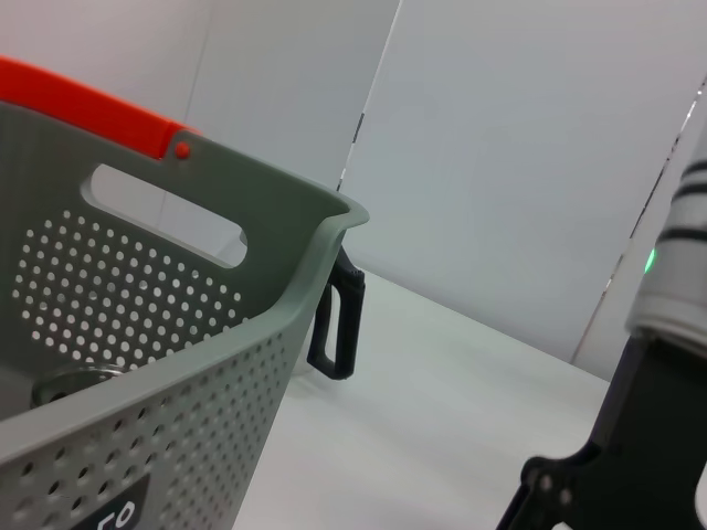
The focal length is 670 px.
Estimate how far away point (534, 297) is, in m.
0.90
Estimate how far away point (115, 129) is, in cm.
38.4
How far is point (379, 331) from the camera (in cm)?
74.7
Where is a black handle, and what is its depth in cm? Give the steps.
Pixel: (347, 278)
Edge pixels: (328, 377), (348, 258)
Size in the image = sqrt((348 - 328)^2 + (377 - 258)^2) = 121 px
Actual size: about 10.2 cm
Distance = focal length * actual size / size in the image = 670 * 10.2 / 121 = 56.5 cm
